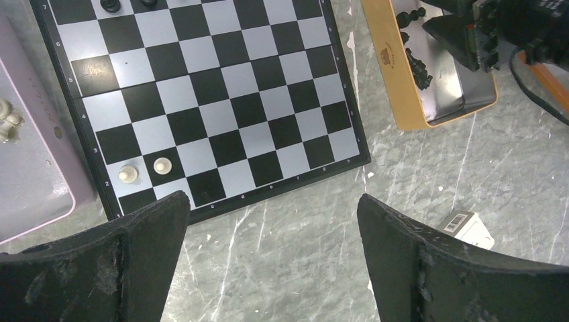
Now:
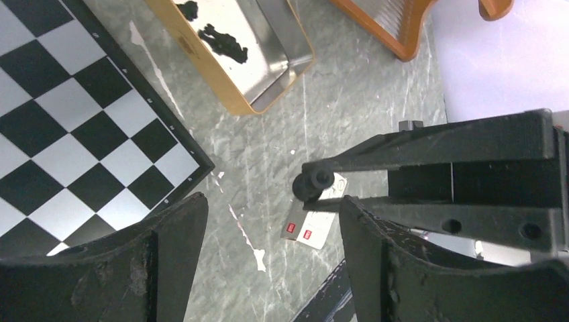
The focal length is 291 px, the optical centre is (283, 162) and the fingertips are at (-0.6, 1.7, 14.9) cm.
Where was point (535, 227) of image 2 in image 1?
out of view
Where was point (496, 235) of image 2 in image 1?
out of view
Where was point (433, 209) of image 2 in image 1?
out of view
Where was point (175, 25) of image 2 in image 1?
[384, 39]
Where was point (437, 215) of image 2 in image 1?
out of view
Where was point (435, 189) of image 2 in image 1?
out of view
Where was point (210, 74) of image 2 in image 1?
[395, 85]
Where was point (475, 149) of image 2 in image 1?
out of view
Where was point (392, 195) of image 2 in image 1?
out of view
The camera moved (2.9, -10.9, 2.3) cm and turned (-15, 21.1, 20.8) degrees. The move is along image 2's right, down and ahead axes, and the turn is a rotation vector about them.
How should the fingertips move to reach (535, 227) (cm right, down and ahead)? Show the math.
In image 1: out of view, so can't triangulate
Depth ≈ 13.6 cm
Right of the camera = (x - centre x) · depth / focal length = (535 - 283) · 13.6 / 291 = 11.8 cm
Down from the camera = (y - centre y) · depth / focal length = (227 - 162) · 13.6 / 291 = 3.0 cm
From the fingertips = (right, down, depth) - fingertips = (11.8, 3.0, 13.6) - (-0.6, 1.7, 14.9) = (12.4, 1.3, -1.3) cm
Between the fingers? no
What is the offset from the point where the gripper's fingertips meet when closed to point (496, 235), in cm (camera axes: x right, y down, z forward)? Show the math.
In image 1: out of view, so can't triangulate
Depth ≈ 14.3 cm
Right of the camera = (x - centre x) · depth / focal length = (496 - 283) · 14.3 / 291 = 10.5 cm
Down from the camera = (y - centre y) · depth / focal length = (235 - 162) · 14.3 / 291 = 3.6 cm
From the fingertips = (right, down, depth) - fingertips = (10.5, 3.6, 14.3) - (-0.6, 1.7, 14.9) = (11.1, 1.9, -0.6) cm
Between the fingers? no
